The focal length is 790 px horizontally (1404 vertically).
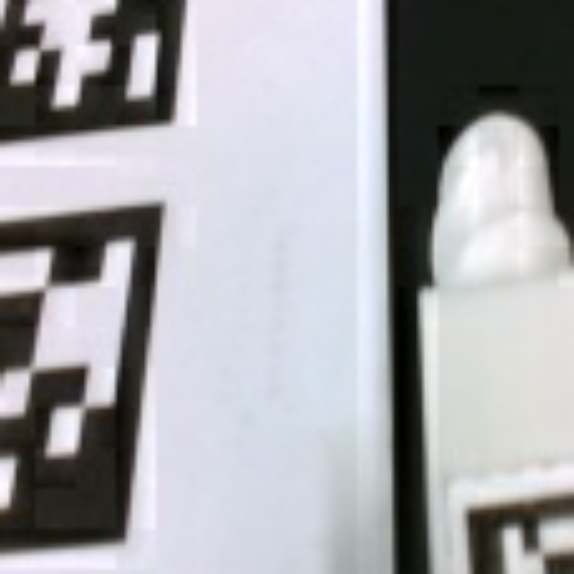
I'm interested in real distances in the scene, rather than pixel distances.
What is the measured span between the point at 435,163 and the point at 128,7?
0.082 meters

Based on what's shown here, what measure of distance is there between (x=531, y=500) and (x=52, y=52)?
141 millimetres

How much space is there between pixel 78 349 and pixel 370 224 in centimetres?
6.1

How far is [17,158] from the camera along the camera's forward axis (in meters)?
0.190

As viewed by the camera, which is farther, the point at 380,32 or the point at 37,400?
the point at 380,32

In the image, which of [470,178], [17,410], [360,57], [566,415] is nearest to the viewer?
[566,415]

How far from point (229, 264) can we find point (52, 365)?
3.7 cm

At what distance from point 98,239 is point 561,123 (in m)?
0.101

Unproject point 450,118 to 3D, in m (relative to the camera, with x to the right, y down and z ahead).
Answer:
(0.036, -0.021, 0.174)

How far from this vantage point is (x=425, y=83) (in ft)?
0.587

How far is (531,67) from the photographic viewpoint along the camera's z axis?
17.5 centimetres

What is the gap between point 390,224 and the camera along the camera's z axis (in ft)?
0.542

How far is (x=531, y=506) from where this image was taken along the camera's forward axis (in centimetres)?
10.4

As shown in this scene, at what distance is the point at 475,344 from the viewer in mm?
115

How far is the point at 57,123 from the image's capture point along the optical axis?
19.2cm

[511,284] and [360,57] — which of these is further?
[360,57]

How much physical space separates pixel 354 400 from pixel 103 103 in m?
0.078

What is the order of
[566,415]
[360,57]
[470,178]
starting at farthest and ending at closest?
[360,57]
[470,178]
[566,415]

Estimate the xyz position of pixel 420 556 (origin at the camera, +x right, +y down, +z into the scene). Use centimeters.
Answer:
(2.3, 2.7, 13.7)

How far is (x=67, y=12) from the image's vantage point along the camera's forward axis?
0.678 ft

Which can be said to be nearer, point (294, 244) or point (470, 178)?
point (470, 178)

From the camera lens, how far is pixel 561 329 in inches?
4.46

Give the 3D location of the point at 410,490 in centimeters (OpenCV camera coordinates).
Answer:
(2.2, 2.1, 14.2)
